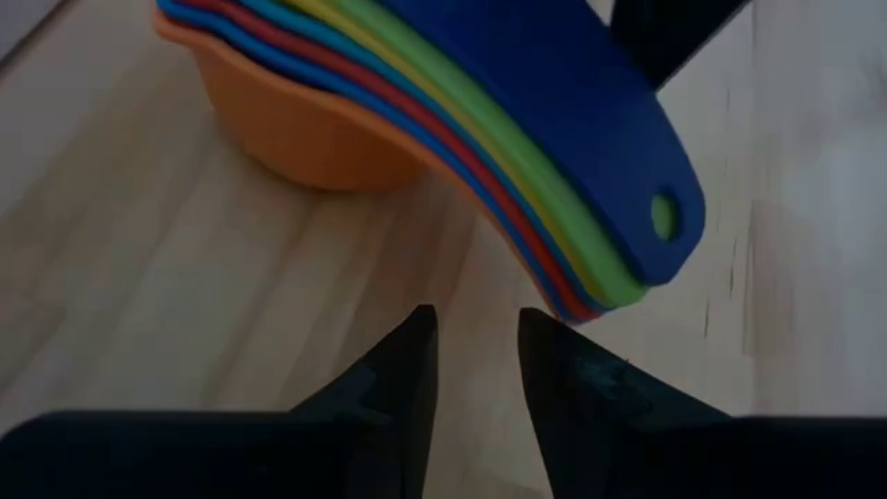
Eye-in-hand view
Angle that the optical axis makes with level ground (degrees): 64
